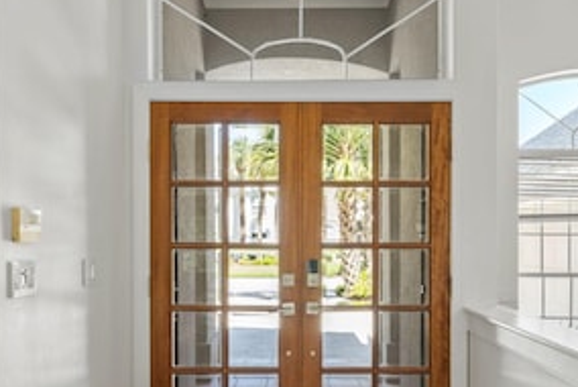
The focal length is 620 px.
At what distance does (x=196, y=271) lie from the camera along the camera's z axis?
349 cm

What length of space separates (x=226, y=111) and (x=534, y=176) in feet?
9.14

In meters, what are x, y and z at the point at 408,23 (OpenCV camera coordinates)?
(0.70, -0.99, 3.71)

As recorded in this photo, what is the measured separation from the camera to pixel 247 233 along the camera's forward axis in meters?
3.48

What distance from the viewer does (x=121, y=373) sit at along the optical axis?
3.34m

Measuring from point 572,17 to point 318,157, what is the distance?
2.85 metres

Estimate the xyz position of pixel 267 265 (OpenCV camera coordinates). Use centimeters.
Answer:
(-12, 41, 346)

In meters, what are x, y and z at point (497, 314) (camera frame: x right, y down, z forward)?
(1.06, 0.62, 3.07)

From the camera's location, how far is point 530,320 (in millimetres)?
2763

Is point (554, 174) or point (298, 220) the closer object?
point (298, 220)

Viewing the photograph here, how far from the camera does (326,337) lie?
3.42 metres

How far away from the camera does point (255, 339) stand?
3440mm

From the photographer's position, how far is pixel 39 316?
236 cm

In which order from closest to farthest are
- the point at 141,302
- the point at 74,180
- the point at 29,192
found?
the point at 29,192 < the point at 74,180 < the point at 141,302

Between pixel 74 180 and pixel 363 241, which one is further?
pixel 363 241

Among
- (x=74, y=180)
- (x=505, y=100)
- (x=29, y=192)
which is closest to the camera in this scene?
(x=29, y=192)

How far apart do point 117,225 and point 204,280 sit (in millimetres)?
567

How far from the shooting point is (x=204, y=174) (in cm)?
351

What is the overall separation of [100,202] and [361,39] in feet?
5.83

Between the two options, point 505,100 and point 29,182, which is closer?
point 29,182

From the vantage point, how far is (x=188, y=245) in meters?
3.48

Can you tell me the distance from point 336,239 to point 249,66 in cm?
116

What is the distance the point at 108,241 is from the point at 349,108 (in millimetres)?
1484
